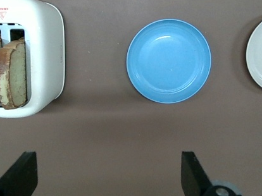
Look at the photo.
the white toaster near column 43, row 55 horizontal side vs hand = Left
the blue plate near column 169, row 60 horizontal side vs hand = Right
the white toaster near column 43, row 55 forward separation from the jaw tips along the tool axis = 28.3 centimeters
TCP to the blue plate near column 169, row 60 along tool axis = 43.3 centimeters
